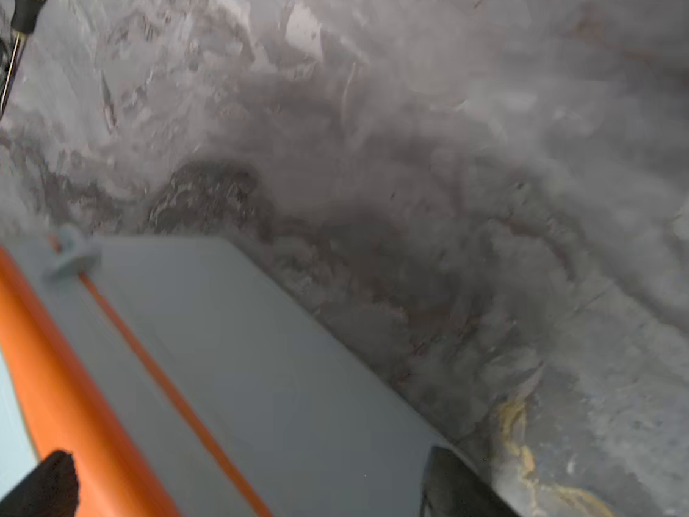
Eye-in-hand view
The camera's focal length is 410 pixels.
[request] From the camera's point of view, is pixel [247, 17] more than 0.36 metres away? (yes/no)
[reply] no
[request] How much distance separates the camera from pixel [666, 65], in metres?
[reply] 0.184 metres
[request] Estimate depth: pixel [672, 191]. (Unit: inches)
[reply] 7.3 inches
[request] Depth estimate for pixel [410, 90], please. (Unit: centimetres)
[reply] 21.8 centimetres
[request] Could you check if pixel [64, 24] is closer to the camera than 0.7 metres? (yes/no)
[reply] yes
